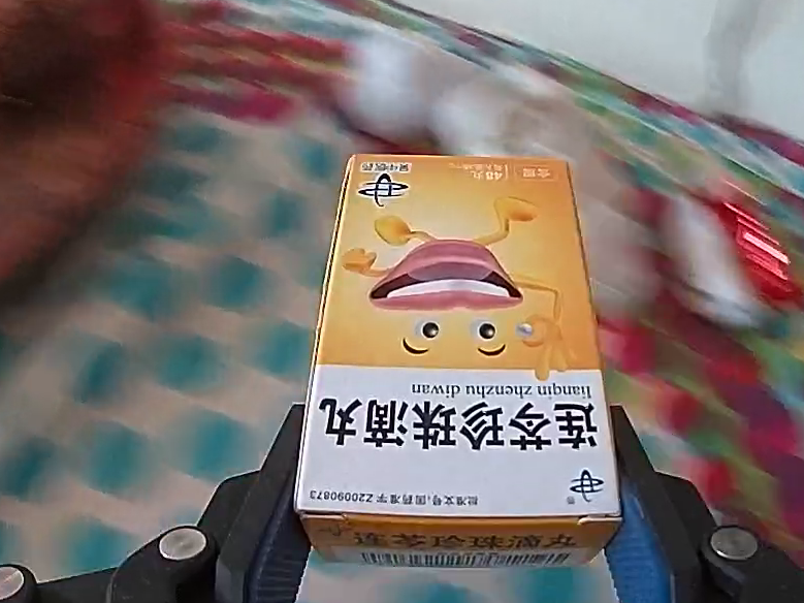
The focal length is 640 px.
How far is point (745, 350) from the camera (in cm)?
24.5
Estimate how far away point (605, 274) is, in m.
0.229
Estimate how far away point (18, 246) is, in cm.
17.9
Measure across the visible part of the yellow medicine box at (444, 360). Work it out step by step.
Real size ≈ 4.9 cm
Edge pixels: (314, 359), (599, 363)
Size in the image = √((599 - 314)² + (363 - 359)²) = 285 px
